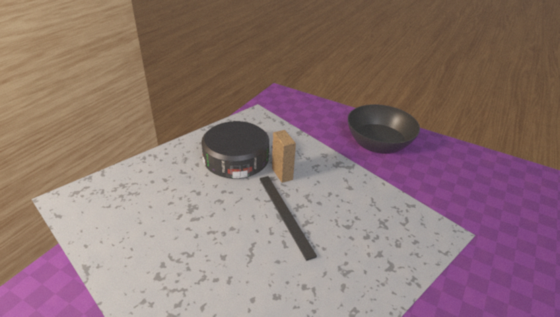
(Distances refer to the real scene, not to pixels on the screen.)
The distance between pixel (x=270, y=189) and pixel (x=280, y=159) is 37 millimetres.
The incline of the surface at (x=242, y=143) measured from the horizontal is 0 deg.
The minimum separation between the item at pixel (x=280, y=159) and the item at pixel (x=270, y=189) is 11 millimetres.
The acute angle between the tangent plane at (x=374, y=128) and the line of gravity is 90 deg.
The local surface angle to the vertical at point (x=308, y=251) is 90 deg.
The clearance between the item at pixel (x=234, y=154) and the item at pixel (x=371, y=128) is 115 millimetres.
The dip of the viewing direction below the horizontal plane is 38 deg.
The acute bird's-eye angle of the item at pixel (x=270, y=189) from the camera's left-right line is 67 deg.
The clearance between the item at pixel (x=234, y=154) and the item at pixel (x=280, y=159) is 7 millimetres.
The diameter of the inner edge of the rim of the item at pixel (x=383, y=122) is 97 millimetres.
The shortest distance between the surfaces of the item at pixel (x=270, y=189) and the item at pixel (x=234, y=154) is 8 millimetres.
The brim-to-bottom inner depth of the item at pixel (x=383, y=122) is 26 millimetres.
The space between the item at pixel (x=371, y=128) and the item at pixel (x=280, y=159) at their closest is 105 millimetres.
